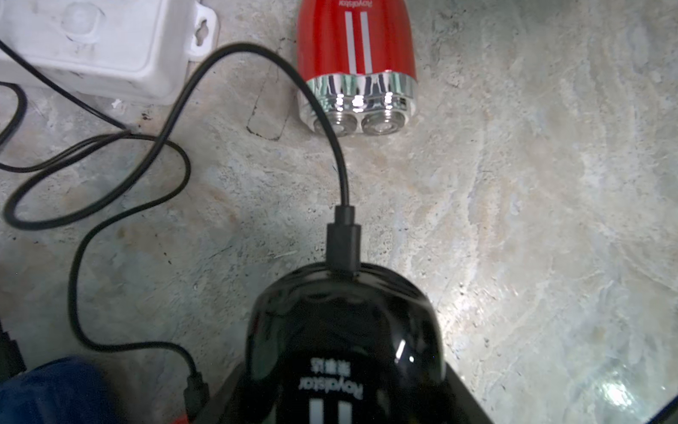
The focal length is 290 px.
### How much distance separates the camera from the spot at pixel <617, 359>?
0.148 m

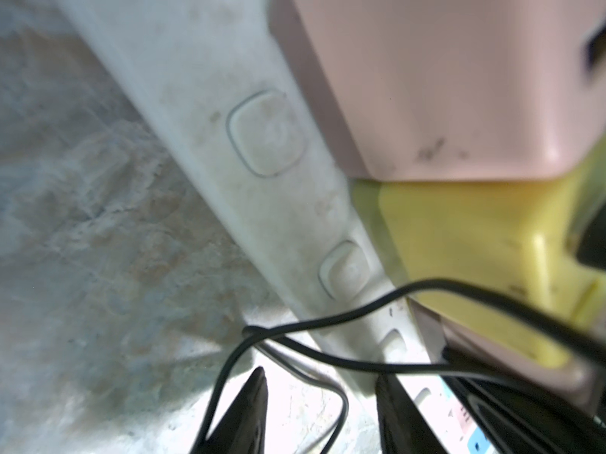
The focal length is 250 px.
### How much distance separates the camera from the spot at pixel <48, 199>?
0.068 m

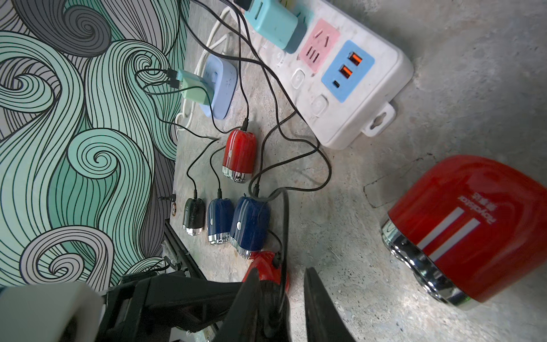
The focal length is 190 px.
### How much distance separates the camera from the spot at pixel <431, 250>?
0.101 m

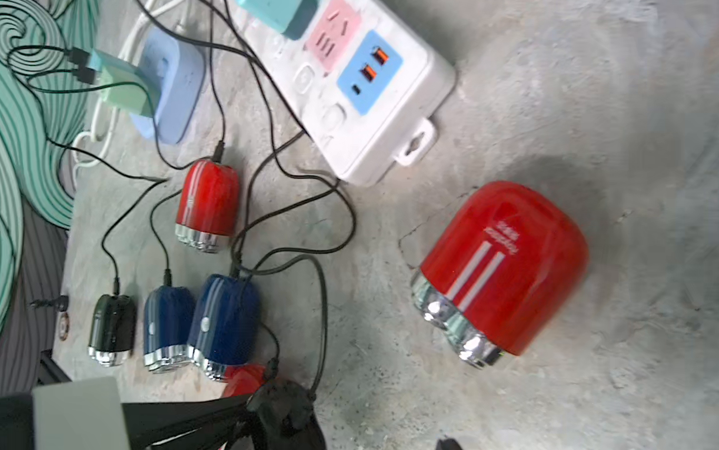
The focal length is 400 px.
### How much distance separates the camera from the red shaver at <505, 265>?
0.162 m

